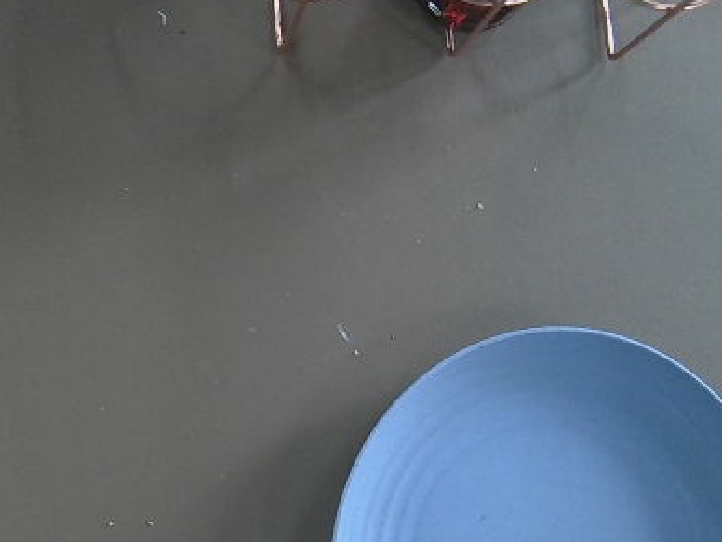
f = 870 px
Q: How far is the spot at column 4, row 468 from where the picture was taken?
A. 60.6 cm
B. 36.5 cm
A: B.
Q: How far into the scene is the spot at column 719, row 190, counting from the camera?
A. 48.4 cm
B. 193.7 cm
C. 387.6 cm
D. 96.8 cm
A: A.
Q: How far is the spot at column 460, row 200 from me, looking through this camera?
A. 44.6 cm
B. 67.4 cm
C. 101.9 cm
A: A.
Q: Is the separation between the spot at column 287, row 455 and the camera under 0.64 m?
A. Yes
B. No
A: A.
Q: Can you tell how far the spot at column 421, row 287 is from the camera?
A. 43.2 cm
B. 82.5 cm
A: A.
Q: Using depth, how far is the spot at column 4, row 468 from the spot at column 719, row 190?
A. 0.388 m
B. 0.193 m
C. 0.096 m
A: A.
